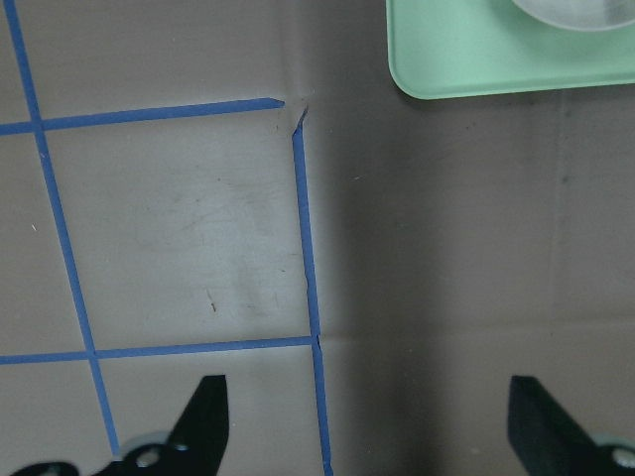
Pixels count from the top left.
The spot at pixel [21, 59] has a depth from the camera of 408 millimetres.
Between the spot at pixel [560, 165] and the spot at pixel [252, 393], the one more in the foreground is the spot at pixel [560, 165].
In the comparison between the spot at pixel [358, 393] and the spot at pixel [235, 120], the closer to the camera is the spot at pixel [235, 120].
The segment joining the spot at pixel [235, 120] and the spot at pixel [358, 393] has a length of 306 millimetres.
The depth of the spot at pixel [331, 419] is 498 millimetres.
The spot at pixel [530, 247] has a depth from the camera of 443 millimetres.
The distance separating the spot at pixel [530, 247] and the spot at pixel [560, 165] is roughly 81 millimetres.
